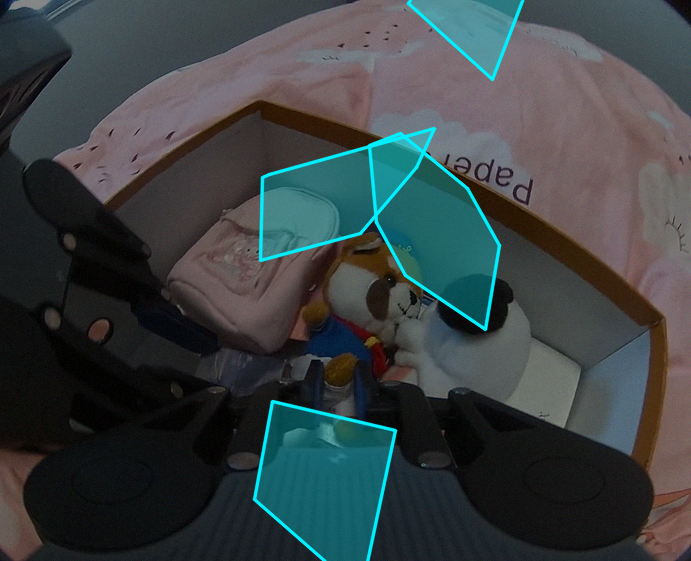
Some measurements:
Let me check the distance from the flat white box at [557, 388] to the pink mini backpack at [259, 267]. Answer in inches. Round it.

Measured in 3D, the distance from the flat white box at [557, 388] to the pink mini backpack at [259, 267] is 8 in.

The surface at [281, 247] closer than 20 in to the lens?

yes

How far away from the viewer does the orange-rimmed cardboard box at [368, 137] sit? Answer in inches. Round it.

The estimated depth of the orange-rimmed cardboard box at [368, 137] from the camera is 7 in.

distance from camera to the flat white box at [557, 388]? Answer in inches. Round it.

The distance between the lens and the flat white box at [557, 388] is 7 in.

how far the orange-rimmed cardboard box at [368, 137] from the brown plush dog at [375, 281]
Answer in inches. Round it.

The estimated distance from the brown plush dog at [375, 281] to the orange-rimmed cardboard box at [368, 137] is 3 in.

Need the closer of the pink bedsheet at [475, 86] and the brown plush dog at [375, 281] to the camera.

Out of the pink bedsheet at [475, 86] and the brown plush dog at [375, 281], closest to the camera is the brown plush dog.

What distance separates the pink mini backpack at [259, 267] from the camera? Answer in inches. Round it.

The pink mini backpack at [259, 267] lies at roughly 7 in from the camera.

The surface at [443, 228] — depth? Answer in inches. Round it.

The surface at [443, 228] lies at roughly 7 in from the camera.

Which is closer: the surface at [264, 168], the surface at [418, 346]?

Comparing the surface at [264, 168] with the surface at [418, 346], the nearer to the camera is the surface at [418, 346].

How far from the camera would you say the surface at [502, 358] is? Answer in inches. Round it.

The distance from the camera to the surface at [502, 358] is 5 in.

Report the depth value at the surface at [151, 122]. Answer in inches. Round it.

The surface at [151, 122] lies at roughly 14 in from the camera.

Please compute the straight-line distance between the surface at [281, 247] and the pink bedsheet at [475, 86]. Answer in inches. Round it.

Straight-line distance, the surface at [281, 247] to the pink bedsheet at [475, 86]: 10 in.

